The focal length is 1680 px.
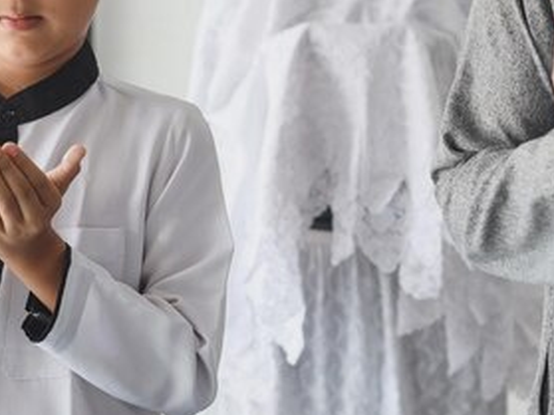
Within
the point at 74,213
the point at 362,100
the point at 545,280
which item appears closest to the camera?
the point at 545,280

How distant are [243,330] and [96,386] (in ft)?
4.26

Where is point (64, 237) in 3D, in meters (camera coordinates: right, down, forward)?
(-0.19, 0.03, 1.54)

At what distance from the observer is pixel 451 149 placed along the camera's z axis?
1.43m

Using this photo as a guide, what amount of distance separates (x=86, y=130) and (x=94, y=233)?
0.34ft

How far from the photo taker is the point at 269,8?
2.85 metres

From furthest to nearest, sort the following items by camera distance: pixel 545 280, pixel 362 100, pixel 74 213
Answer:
pixel 362 100, pixel 74 213, pixel 545 280

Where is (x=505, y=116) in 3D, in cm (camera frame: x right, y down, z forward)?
(19, -8, 139)

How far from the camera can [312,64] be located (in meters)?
2.79

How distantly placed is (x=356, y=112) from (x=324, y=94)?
3.2 inches

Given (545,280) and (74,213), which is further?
(74,213)

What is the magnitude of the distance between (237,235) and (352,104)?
1.03 ft

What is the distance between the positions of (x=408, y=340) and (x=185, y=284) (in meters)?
1.27

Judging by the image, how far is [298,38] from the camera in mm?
2759

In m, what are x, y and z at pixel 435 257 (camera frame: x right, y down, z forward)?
(0.25, 0.08, 2.66)

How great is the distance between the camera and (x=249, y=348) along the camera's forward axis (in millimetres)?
2786

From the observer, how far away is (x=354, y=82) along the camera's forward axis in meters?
2.74

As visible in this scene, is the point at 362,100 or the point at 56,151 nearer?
the point at 56,151

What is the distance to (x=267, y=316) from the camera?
271cm

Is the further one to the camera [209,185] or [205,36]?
[205,36]

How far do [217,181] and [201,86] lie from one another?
1.37 metres

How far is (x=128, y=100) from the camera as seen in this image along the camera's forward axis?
1.61 metres

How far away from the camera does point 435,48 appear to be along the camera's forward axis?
9.05ft
